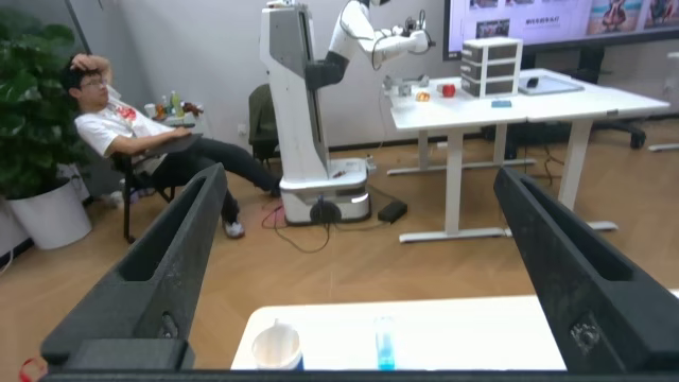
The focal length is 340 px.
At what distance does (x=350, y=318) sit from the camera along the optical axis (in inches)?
24.97

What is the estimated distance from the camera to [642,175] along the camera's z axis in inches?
92.87

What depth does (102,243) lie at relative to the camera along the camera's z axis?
2403 millimetres

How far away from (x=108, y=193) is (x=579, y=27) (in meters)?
4.043

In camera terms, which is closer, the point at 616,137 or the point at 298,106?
the point at 298,106

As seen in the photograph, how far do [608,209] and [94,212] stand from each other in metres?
3.770

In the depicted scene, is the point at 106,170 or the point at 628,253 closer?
the point at 628,253

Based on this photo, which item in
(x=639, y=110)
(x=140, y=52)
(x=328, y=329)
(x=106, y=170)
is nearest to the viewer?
(x=328, y=329)

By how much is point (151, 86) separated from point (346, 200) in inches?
95.33

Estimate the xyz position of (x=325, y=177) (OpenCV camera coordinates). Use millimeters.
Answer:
(-55, -77, 2199)

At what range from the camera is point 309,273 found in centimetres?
186.3

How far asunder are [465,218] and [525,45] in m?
1.547

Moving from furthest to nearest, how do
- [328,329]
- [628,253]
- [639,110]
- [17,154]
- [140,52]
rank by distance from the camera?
[140,52], [17,154], [628,253], [639,110], [328,329]

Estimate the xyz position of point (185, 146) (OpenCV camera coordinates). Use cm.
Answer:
(-86.5, -24.9, 199.0)

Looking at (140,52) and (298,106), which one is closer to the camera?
(298,106)

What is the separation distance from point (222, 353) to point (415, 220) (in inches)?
52.87

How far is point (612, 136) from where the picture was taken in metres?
3.013

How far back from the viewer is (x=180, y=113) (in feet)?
9.696

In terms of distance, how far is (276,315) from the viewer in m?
0.661

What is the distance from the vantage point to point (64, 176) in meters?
2.708

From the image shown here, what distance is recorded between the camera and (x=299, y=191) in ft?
7.166

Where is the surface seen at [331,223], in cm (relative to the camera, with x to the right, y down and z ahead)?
(-1.4, 22.1, 226.5)

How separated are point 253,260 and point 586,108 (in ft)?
6.159
